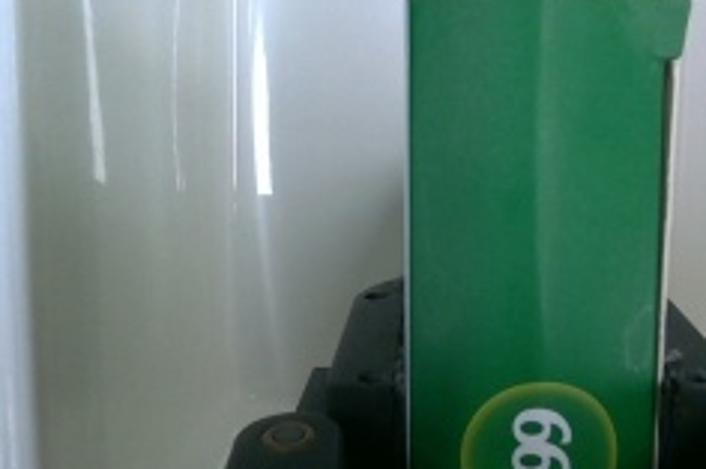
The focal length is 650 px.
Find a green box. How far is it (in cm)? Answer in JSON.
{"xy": [539, 58], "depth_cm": 6.7}
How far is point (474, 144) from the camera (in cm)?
6.9
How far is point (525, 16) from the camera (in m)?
0.07
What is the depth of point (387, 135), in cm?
22.4
